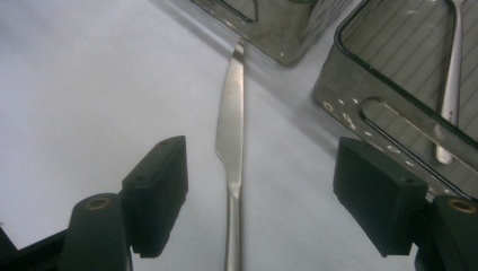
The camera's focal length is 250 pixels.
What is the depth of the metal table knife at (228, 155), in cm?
19.6
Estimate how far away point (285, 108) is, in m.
0.19
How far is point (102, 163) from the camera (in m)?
0.20
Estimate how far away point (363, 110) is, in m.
0.15
